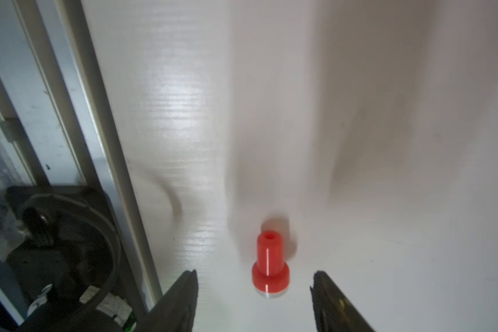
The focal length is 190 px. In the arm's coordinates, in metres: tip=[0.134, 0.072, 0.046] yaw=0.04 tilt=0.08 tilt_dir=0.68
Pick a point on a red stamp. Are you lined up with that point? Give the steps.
Red stamp: at (269, 257)
Where the gripper would land: (251, 225)
Gap right in the image ≈ 0.011 m
Gap up in the image ≈ -0.011 m
Image right, in the arm's axes = (cos(yaw), sin(yaw)) = (cos(0.04), sin(0.04)) = (0.999, 0.040)
Image up, in the arm's axes = (-sin(yaw), cos(yaw)) = (-0.040, 0.999)
Move = gap right * image right + gap up * image up = 0.011 * (0.999, 0.040) + (-0.011) * (-0.040, 0.999) = (0.011, -0.011) m
New position = tip + move = (0.134, 0.072) + (0.011, -0.011) = (0.145, 0.061) m
Length of the move = sqrt(0.011^2 + (-0.011)^2) = 0.016 m
Lined up (within 0.02 m)? 0.016 < 0.02, so yes
